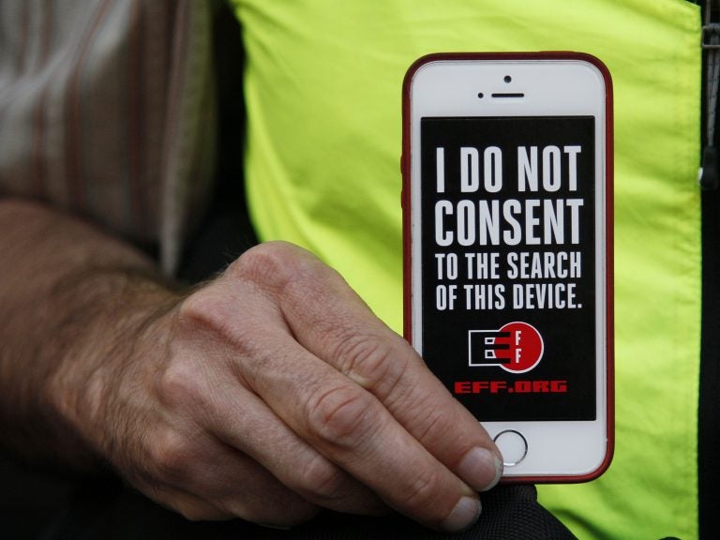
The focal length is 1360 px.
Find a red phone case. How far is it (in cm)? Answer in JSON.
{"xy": [607, 209], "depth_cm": 39.5}
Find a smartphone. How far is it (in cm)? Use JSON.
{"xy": [514, 251], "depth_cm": 39.2}
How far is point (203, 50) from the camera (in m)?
0.55
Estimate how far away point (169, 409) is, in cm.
41.4
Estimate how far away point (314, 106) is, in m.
0.48
